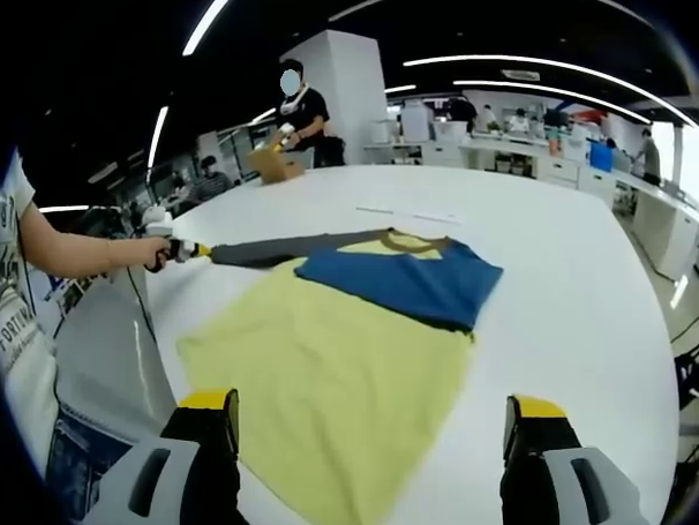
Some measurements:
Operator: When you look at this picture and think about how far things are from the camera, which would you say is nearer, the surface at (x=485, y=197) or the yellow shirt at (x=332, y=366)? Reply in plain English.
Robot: Of the surface at (x=485, y=197) and the yellow shirt at (x=332, y=366), the shallower in depth is the yellow shirt at (x=332, y=366).
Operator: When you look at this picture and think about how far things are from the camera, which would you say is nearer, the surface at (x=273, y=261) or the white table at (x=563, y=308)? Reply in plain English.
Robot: Of the surface at (x=273, y=261) and the white table at (x=563, y=308), the shallower in depth is the white table at (x=563, y=308).
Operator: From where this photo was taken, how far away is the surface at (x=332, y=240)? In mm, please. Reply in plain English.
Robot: The surface at (x=332, y=240) has a depth from the camera of 492 millimetres.
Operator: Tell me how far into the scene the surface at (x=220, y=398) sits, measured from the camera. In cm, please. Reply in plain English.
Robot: The estimated depth of the surface at (x=220, y=398) from the camera is 8.6 centimetres.
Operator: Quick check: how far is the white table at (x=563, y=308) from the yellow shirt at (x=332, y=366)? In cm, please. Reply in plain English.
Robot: The actual distance between the white table at (x=563, y=308) and the yellow shirt at (x=332, y=366) is close to 29.5 centimetres.
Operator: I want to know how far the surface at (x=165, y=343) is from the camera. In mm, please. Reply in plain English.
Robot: The distance from the camera to the surface at (x=165, y=343) is 316 millimetres.
